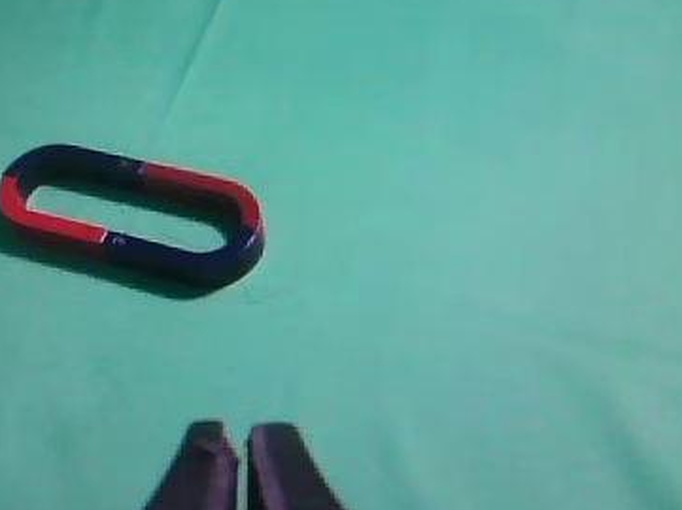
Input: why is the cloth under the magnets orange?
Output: The cloth isn't orange, it's green.
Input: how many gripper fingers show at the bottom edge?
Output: Two fingers.
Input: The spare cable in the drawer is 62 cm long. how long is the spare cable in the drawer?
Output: The spare cable is 62 cm long.
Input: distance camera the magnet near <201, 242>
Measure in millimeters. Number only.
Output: 495
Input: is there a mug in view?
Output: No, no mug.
